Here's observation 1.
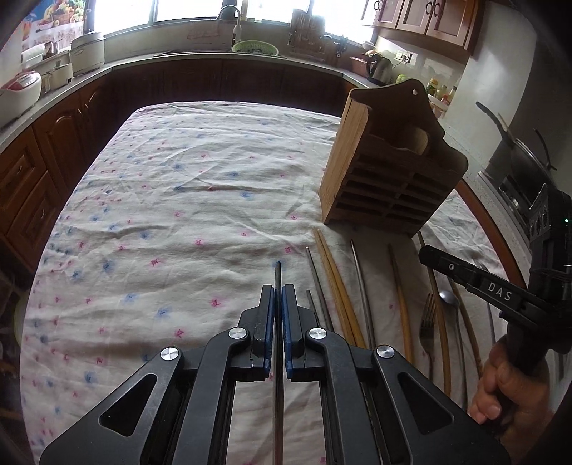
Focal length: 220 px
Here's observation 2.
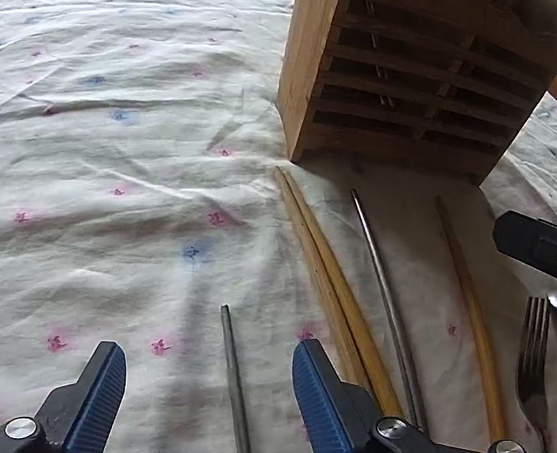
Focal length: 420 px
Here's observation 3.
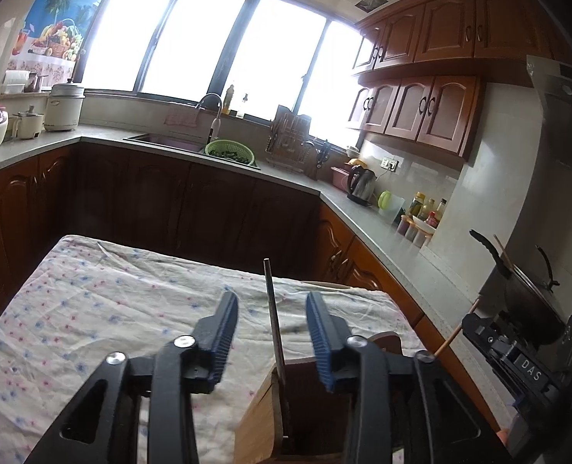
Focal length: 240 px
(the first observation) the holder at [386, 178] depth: 7.7 inches.
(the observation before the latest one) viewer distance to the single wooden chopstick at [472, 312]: 7.4 inches.
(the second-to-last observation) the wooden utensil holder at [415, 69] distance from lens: 7.3 inches.
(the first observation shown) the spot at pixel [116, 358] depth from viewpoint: 4.6 inches.
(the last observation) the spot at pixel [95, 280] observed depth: 11.1 inches.
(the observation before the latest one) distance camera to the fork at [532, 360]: 7.0 inches.
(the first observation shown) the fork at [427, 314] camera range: 7.3 inches.
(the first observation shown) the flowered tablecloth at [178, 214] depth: 8.6 inches.
